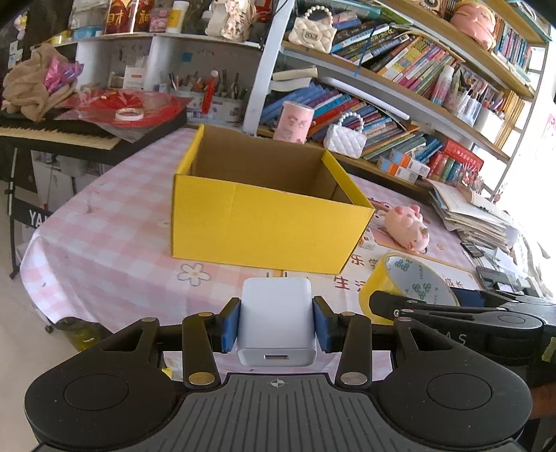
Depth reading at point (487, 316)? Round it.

0.11 meters.

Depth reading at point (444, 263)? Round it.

0.51 meters.

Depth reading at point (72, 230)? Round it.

0.28 meters.

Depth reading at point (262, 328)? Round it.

0.12 meters.

